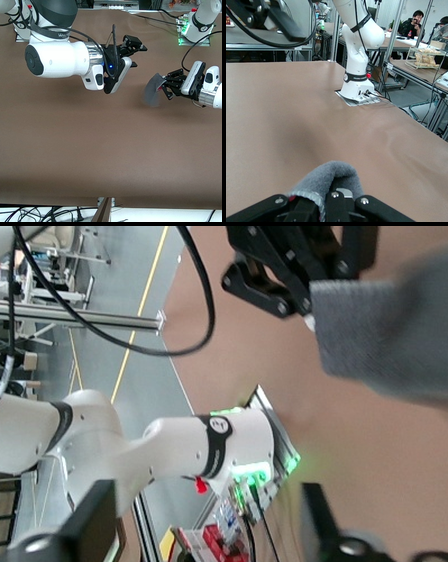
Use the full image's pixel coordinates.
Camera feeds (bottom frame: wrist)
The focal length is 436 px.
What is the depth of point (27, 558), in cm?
10.6
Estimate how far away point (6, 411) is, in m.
0.585
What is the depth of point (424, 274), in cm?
27.1
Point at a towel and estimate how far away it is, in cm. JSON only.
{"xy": [421, 329], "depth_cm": 27.6}
